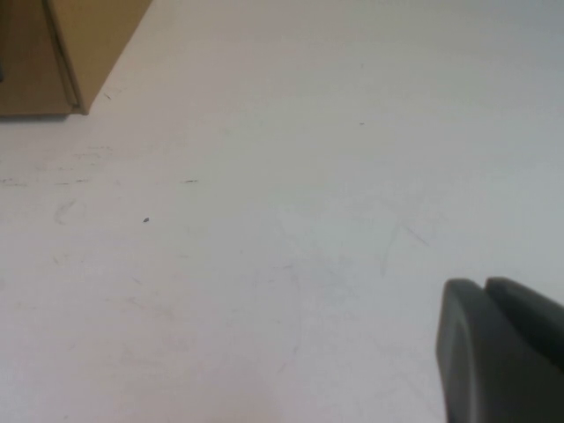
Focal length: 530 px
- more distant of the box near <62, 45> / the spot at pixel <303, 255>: box near <62, 45>
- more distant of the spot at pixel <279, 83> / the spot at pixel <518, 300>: spot at pixel <279, 83>
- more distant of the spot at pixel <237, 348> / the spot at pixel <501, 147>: spot at pixel <501, 147>
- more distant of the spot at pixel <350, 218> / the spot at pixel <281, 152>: spot at pixel <281, 152>
